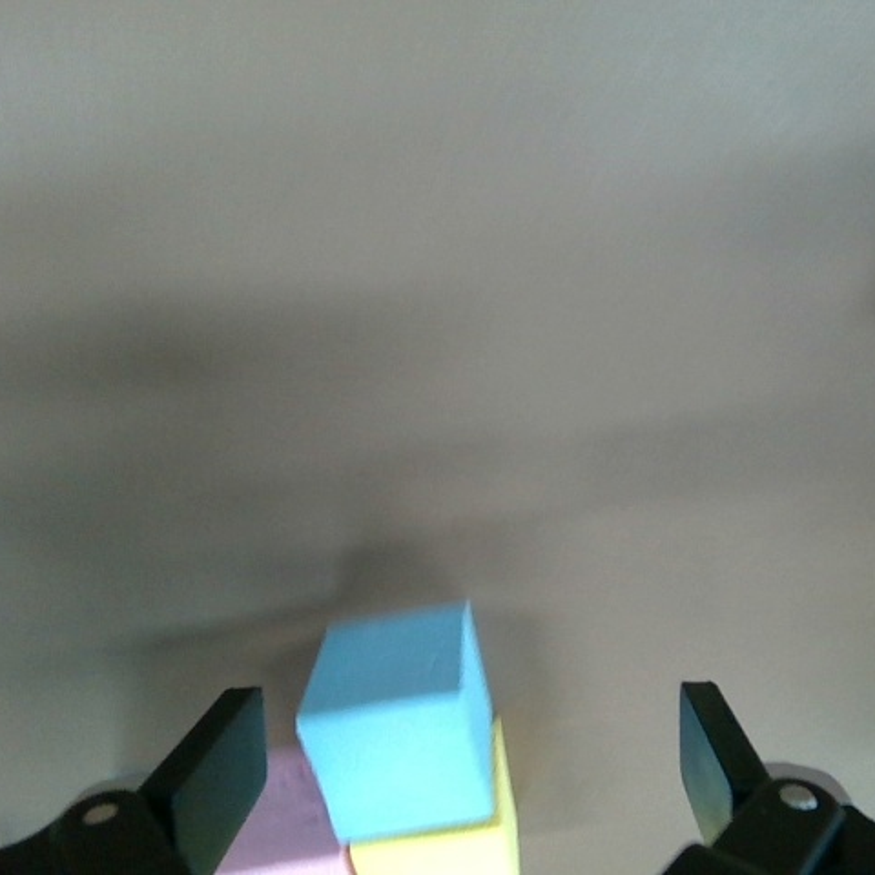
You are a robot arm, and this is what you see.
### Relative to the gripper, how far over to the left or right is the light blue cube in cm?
Left by 2.9 cm.

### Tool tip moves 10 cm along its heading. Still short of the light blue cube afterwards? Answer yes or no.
No.

